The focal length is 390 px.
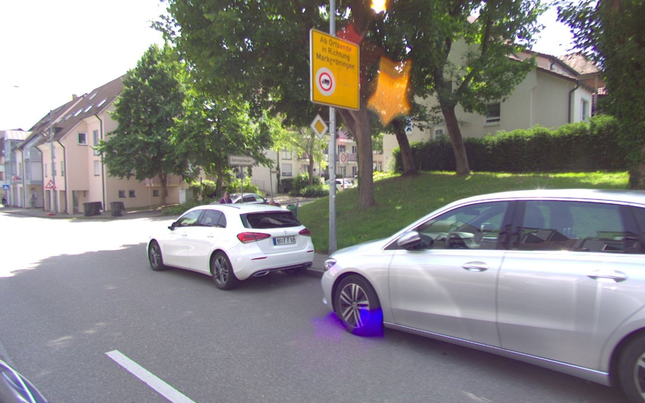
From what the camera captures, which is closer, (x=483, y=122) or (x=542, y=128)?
(x=542, y=128)

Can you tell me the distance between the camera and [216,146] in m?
29.2

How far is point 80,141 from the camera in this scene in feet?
124

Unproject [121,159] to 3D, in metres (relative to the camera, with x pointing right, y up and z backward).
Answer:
(-15.49, 3.12, -30.36)

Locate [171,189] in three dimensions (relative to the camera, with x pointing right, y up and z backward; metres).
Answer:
(-15.13, 1.16, -39.26)

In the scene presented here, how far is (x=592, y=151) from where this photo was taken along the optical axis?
15.0 m

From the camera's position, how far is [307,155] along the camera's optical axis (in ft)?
146

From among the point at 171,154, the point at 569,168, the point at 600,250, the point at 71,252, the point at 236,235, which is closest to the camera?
the point at 600,250

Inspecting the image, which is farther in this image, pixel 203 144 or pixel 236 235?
pixel 203 144

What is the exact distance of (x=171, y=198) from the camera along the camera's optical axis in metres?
39.3

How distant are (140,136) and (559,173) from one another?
2803 cm

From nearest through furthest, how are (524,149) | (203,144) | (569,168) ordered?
(569,168) → (524,149) → (203,144)

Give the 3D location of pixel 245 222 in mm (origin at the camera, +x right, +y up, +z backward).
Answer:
(-1307, -351, -6644)

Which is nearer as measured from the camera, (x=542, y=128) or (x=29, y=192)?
(x=542, y=128)

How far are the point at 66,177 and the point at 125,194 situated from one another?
6142 mm

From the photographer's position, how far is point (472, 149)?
64.2ft

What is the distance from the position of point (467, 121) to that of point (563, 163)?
317 inches

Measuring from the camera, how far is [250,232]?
6326 mm

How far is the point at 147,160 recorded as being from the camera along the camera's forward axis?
31.1m

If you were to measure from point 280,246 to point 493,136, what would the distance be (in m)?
19.4

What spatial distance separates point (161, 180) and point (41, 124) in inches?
1572

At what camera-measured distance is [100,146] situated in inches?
1393

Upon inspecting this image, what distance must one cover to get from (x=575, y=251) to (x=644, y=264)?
387mm
